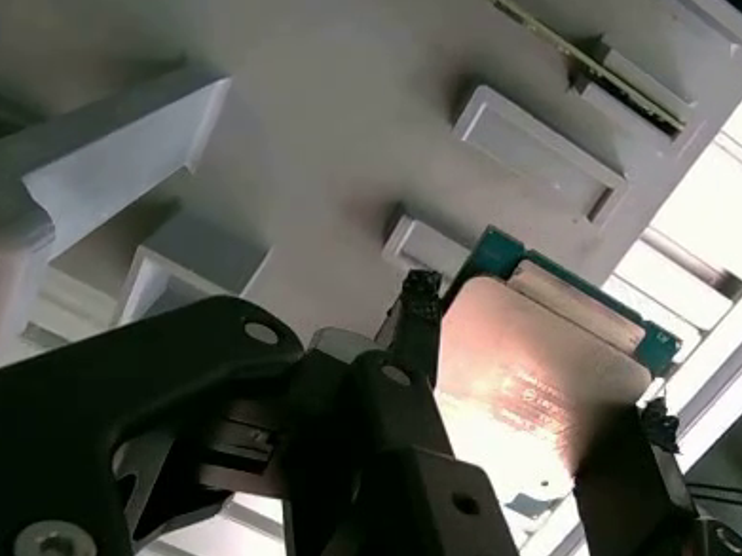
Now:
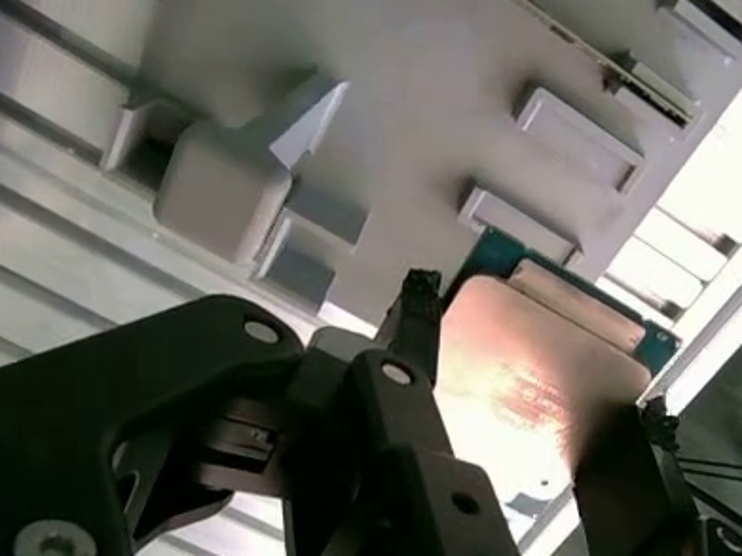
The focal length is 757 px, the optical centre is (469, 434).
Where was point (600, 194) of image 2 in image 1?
[568, 223]
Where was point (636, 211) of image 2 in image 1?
[619, 241]
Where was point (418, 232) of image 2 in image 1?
[335, 271]
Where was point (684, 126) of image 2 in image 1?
[675, 136]
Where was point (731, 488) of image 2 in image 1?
[734, 512]
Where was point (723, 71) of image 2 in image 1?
[729, 62]
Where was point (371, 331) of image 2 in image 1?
hidden
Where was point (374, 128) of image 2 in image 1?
[270, 138]
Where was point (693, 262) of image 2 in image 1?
[689, 307]
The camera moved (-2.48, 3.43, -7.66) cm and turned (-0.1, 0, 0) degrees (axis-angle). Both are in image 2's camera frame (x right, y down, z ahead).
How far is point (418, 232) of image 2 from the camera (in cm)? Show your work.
In image 1: (335, 271)
Lens distortion: small
Corrected for the turn = (335, 271) rotated by (0.1, 0, 0) degrees = (335, 270)
Parallax in x = 335 - 418 = -83 px
Pixels from centre = 335 - 469 = -134 px
Depth = (focal length * move right - pixels from centre * move ahead) / parallax = (757 * (-2.48) - (-134) * (-7.66)) / (-83) = (-1877.36 - 1026.44) / (-83) = -2903.8 / (-83) = 35.0 cm
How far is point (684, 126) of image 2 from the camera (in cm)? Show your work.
In image 1: (675, 136)
Lens distortion: small
Corrected for the turn = (675, 136) rotated by (0.1, 0, 0) degrees = (675, 134)
Parallax in x = 675 - 684 = -9 px, too small to triangulate
Depth by eye ~ 29.8 cm
